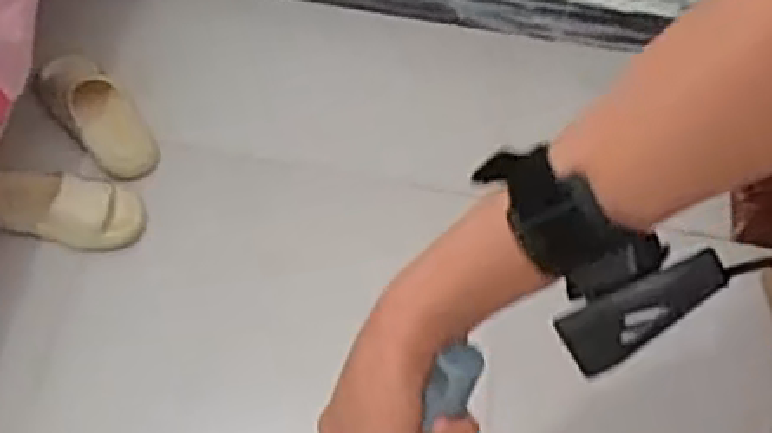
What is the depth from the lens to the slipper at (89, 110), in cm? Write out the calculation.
Edge pixels: (49, 60), (153, 171)
Physical size across the view ≈ 23.7 cm
Size in the image = √((153 - 49)² + (171 - 60)²) = 152 px
Focal length ≈ 1010 px
Distance from the camera = focal length × physical size / size in the image = 1010 × 23.7 / 152 = 157.5 cm
